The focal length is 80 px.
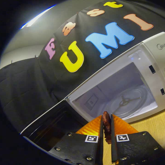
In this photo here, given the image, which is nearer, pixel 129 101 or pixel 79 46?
pixel 129 101

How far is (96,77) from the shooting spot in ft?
0.65

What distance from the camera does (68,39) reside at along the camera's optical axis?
72.2 centimetres

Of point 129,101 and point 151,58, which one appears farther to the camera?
point 129,101

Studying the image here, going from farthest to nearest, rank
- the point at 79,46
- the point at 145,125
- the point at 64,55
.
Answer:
1. the point at 64,55
2. the point at 79,46
3. the point at 145,125

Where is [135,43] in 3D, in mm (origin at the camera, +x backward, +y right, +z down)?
(-388, 357, -353)

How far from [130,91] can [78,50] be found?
625 millimetres

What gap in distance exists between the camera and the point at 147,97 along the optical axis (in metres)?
0.20

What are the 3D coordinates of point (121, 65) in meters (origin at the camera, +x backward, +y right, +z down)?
(-0.149, 0.085, -0.047)

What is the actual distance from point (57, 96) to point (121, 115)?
88.6 cm

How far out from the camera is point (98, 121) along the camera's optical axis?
4.19 inches

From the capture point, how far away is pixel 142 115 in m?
0.16

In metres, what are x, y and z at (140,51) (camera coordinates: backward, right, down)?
(-0.108, 0.112, -0.080)

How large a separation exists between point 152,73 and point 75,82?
0.72 meters

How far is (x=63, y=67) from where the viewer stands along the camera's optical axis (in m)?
0.83

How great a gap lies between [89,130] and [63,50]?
0.89 m

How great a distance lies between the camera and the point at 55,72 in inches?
36.32

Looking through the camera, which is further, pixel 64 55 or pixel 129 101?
pixel 64 55

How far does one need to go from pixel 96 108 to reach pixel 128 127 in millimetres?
317

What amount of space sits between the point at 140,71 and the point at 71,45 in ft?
2.53

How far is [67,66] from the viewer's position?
79.7 cm

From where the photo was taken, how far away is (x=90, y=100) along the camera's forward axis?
384mm

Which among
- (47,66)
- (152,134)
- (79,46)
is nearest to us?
(152,134)
